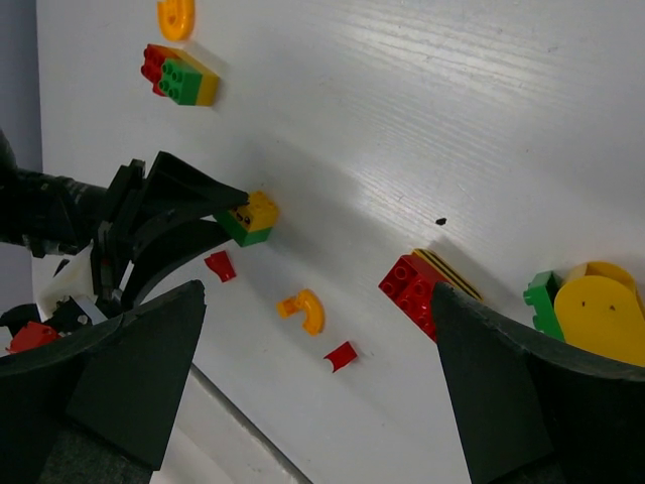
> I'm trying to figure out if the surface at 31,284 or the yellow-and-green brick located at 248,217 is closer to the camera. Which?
The yellow-and-green brick located at 248,217
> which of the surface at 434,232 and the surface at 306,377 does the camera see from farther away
The surface at 306,377
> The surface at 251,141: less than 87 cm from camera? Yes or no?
Yes
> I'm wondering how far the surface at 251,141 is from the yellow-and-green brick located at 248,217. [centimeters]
7.6 cm
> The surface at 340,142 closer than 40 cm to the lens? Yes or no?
Yes
